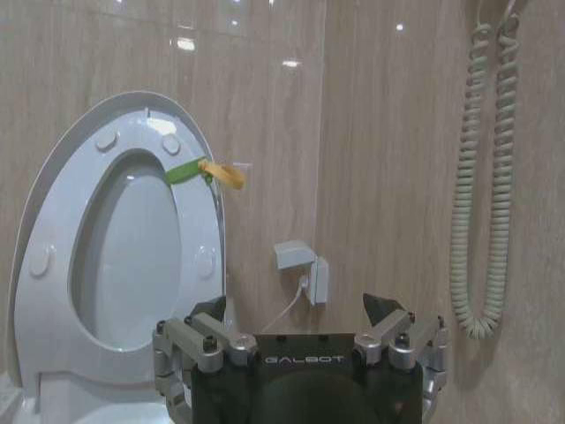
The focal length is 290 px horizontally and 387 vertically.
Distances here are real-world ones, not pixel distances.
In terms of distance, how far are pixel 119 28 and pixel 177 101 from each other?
0.729 feet

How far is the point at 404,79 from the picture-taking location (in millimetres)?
507

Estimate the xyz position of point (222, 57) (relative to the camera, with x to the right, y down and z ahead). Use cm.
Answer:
(-19.6, -37.3, 90.1)

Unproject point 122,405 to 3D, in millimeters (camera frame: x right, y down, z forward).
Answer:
(-323, 284, 556)

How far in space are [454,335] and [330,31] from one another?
2.531ft

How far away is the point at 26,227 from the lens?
0.532 meters

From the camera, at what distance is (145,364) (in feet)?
1.760

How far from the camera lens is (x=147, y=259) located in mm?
619

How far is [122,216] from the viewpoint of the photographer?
613mm

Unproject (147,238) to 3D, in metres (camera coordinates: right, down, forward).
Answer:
(-0.301, 0.040, 0.622)

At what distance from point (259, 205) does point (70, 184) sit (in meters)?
0.516

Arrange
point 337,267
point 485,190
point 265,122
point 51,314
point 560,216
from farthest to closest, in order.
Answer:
point 265,122, point 337,267, point 51,314, point 485,190, point 560,216

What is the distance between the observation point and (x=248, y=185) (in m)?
0.933

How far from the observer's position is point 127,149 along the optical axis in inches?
23.68

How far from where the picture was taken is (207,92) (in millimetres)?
897

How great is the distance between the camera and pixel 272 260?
0.955m

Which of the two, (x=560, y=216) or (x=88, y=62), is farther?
(x=88, y=62)

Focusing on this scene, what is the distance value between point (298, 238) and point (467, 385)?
651 millimetres

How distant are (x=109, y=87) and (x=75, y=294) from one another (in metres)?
0.507

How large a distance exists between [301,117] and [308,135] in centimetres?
5.0

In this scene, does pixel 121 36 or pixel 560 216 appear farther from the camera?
pixel 121 36

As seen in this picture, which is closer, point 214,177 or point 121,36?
point 214,177

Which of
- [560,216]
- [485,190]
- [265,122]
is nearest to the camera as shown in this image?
[560,216]
